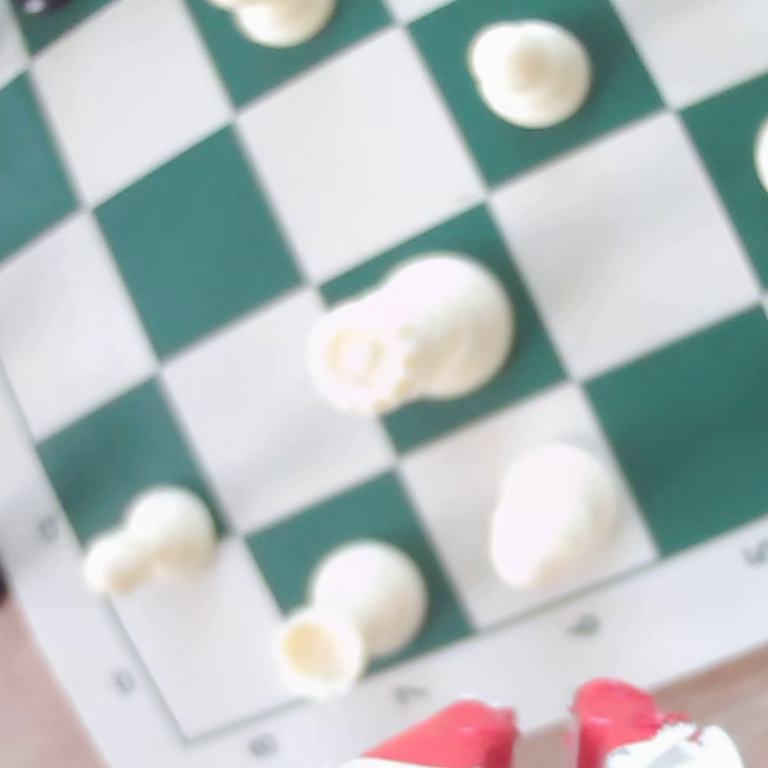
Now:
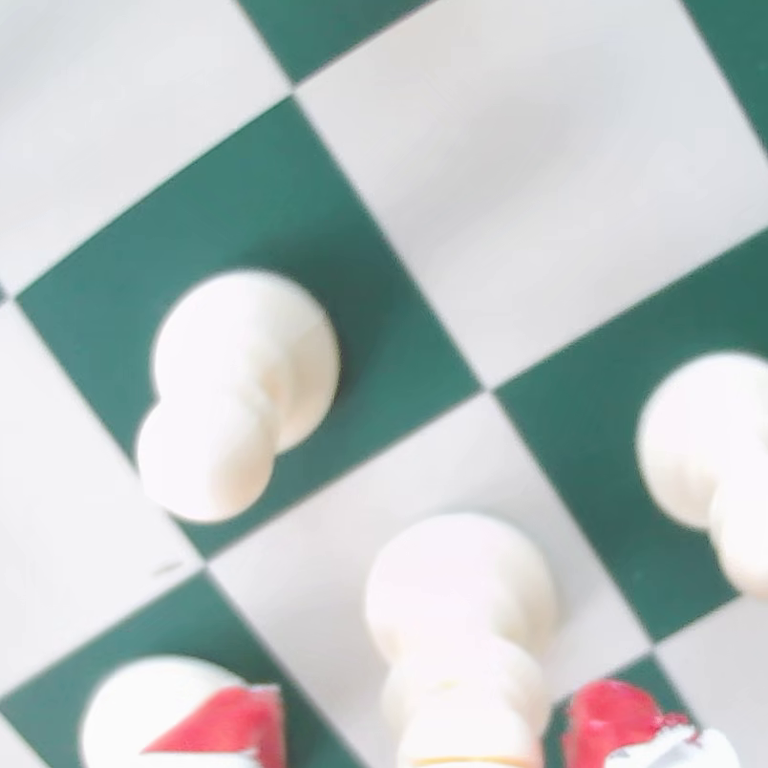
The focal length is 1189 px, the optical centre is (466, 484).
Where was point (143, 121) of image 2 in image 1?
out of view
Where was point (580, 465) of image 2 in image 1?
[723, 162]
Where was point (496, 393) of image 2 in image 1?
[677, 110]
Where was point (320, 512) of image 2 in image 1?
[564, 169]
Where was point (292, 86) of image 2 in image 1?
out of view
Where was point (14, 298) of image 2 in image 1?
[403, 21]
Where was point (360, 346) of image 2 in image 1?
[602, 72]
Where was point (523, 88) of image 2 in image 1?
out of view
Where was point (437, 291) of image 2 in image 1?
[648, 48]
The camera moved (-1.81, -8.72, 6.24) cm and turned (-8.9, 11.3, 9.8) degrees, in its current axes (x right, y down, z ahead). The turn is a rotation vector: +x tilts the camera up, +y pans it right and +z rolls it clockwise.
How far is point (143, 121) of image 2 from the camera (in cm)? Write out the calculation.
Match in image 1: out of view, so can't triangulate
Estimated depth: about 10.8 cm
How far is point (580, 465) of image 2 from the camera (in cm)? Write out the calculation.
Match in image 1: (723, 162)
Lens distortion: too large to triangulate
Estimated depth: about 12.5 cm
